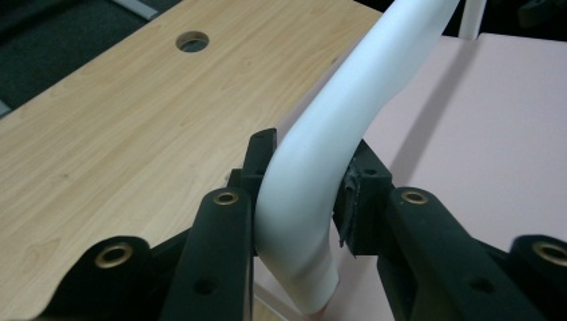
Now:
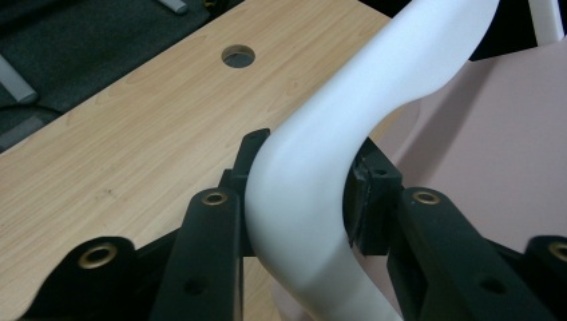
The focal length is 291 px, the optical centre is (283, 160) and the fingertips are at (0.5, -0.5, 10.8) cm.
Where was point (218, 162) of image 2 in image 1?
[173, 140]
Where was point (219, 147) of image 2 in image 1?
[175, 127]
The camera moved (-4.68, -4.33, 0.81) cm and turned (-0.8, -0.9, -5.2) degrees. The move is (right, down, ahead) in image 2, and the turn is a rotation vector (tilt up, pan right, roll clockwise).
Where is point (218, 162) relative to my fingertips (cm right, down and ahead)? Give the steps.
In image 1: (173, 140)
Lens distortion: small
Without the rotation = (173, 140) rotated by (0.8, 0.9, 5.2) degrees = (180, 126)
Disparity in x = 180 - 218 = -38 px
Pixels from centre = 180 - 283 = -103 px
Depth = (focal length * move right - pixels from centre * move ahead) / disparity = (291 * (-4.68) - (-103) * 0.81) / (-38) = (-1361.88 - (-83.43)) / (-38) = -1278.45 / (-38) = 33.6 cm
Right of the camera = (x - centre x) * depth / focal length = (218 - 283) * 33.6 / 291 = -7.5 cm
Down from the camera = (y - centre y) * depth / focal length = (162 - 160) * 33.6 / 291 = 0.2 cm
Offset = (right, down, depth) - fingertips = (-7.5, 0.2, 33.6) - (0.5, -0.5, 10.8) = (-8.0, 0.7, 22.8) cm
If I closed now, would that point be between the fingertips? no
